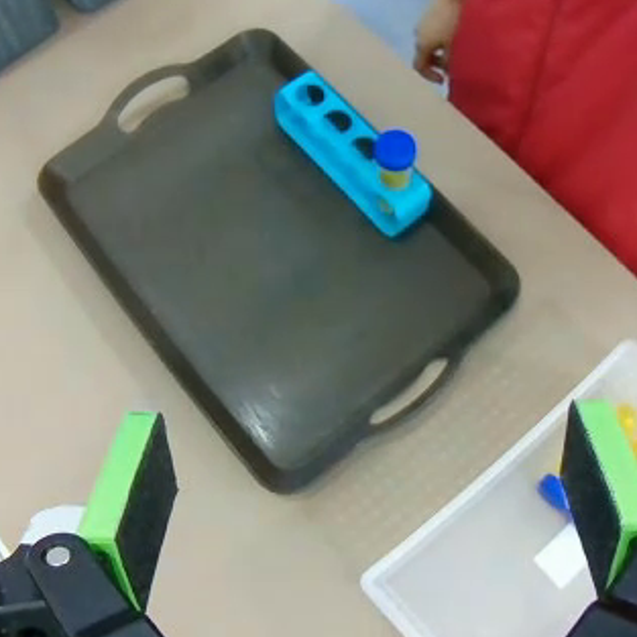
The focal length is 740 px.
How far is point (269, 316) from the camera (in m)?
0.638
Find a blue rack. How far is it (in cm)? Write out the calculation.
Location: (312, 112)
Edges: (284, 85), (416, 218)
Apparent span = √((416 − 284)² + (218 − 85)²) = 187 px
Physical span ≈ 17.5 cm
Depth = focal length × physical span / apparent span = 740 × 17.5 / 187 = 69.3 cm
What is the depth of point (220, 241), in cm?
66.9
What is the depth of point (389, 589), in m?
0.545
